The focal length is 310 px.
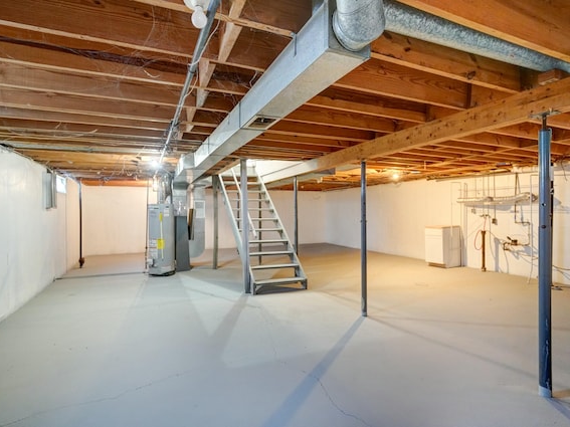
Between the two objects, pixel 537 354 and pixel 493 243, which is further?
pixel 493 243

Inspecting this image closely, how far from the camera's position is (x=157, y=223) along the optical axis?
220 inches

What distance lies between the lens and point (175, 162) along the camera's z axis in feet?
16.7

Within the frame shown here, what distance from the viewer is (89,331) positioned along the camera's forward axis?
3039mm

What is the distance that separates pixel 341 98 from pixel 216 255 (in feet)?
15.5

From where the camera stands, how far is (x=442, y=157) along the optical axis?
15.3 ft

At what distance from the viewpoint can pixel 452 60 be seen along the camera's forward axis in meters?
1.80

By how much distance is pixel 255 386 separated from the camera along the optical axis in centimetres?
209

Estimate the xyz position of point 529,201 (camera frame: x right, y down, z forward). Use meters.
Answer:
(4.31, -0.21, 5.50)

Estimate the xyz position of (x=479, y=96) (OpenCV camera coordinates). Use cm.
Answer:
(146, -88, 234)

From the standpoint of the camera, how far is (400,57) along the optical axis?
5.32 feet

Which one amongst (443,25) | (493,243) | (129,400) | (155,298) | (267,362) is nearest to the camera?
(443,25)

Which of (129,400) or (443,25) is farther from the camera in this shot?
(129,400)

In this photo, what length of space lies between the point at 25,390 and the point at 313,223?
373 inches

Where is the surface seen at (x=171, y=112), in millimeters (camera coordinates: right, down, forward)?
(-968, -864, 2603)

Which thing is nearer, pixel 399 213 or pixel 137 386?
pixel 137 386

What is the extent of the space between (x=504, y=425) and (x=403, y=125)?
2.42m

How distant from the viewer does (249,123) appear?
6.69 feet

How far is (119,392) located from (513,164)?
633 cm

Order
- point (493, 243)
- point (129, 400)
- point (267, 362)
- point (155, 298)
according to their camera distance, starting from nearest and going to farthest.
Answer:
point (129, 400) < point (267, 362) < point (155, 298) < point (493, 243)

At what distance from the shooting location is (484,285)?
4.88m

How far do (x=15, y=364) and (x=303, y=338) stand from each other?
2.33m

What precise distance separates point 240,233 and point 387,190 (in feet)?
17.0
